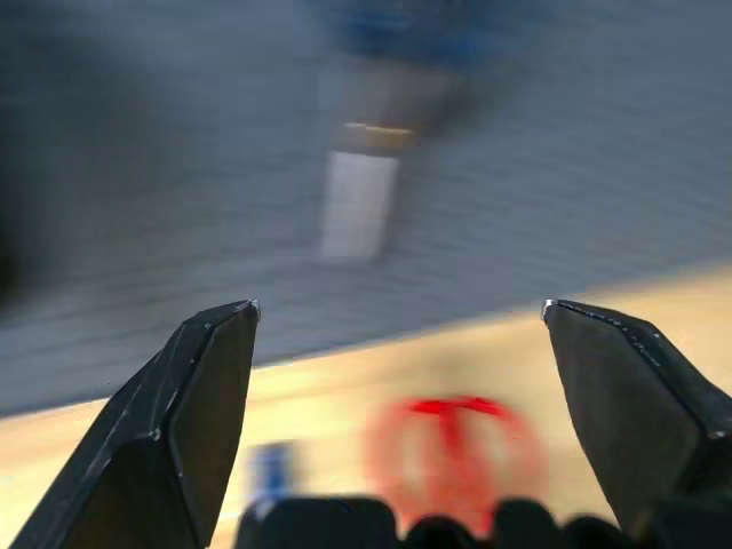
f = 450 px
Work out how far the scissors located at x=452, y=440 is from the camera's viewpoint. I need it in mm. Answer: approx. 273 mm
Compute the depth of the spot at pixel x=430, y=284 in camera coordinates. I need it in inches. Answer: approx. 12.3 in
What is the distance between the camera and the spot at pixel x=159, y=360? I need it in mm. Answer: approx. 72 mm
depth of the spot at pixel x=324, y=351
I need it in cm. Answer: approx. 33.1 cm
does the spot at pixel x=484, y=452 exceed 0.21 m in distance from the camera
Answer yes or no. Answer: yes
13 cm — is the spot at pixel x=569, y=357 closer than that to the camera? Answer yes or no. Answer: yes
